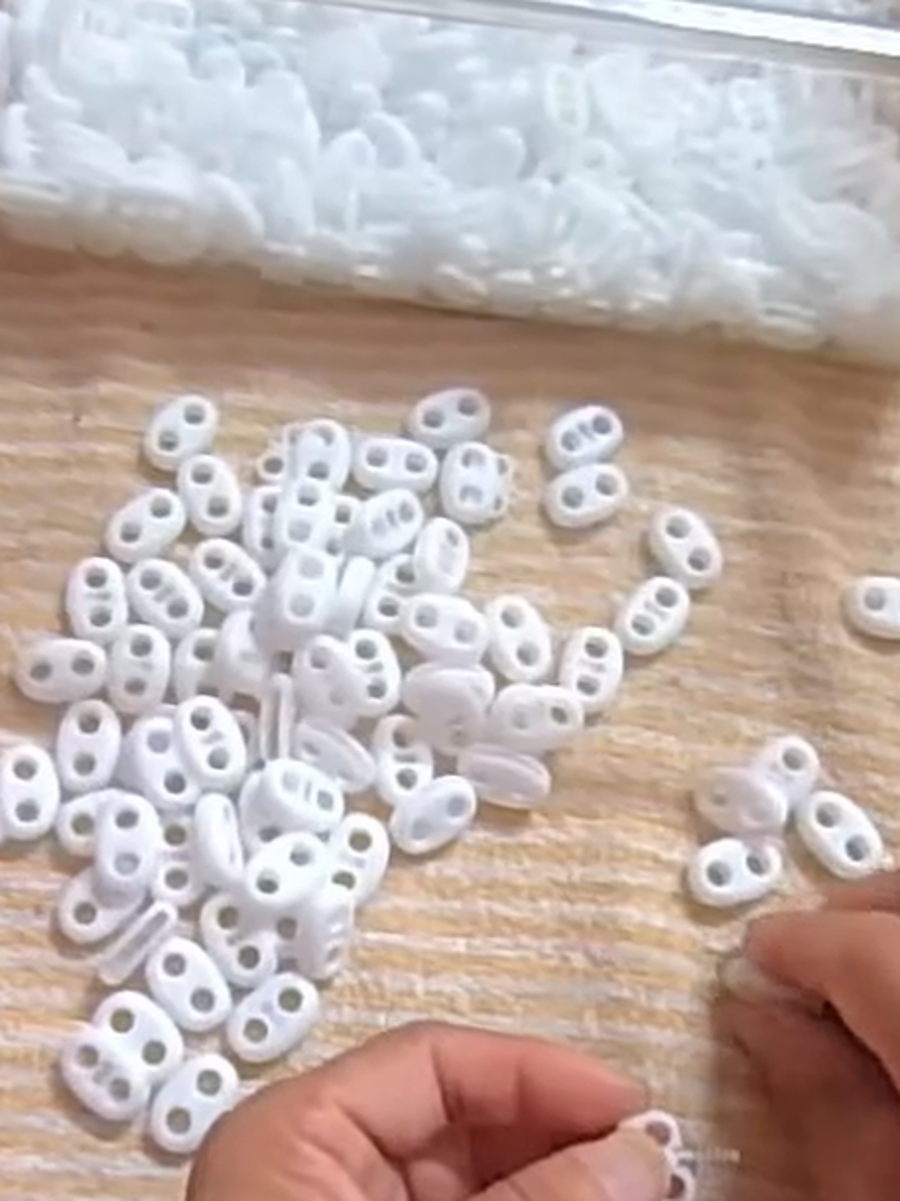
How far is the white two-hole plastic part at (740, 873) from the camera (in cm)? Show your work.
Endpoints: (683, 873), (784, 873)
Actual size ≈ 2.4 cm
Size in pixels = 784 − 683 = 101 px
Focal length ≈ 1450 px
Distance from the camera = focal length × actual size ÷ size in pixels = 1450 × 2.4 ÷ 101 = 34.5 cm
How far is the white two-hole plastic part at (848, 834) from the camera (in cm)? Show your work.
Endpoints: (809, 793), (873, 872)
Actual size ≈ 2.4 cm
Size in pixels = √((873 − 809)² + (872 − 793)²) = 102 px
Distance from the camera = focal length × actual size ÷ size in pixels = 1450 × 2.4 ÷ 102 = 34.1 cm
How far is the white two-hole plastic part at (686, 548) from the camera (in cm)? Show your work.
Endpoints: (688, 509), (689, 588)
Actual size ≈ 2.0 cm
Size in pixels = √((689 − 688)² + (588 − 509)²) = 79 px
Distance from the camera = focal length × actual size ÷ size in pixels = 1450 × 2.0 ÷ 79 = 36.7 cm
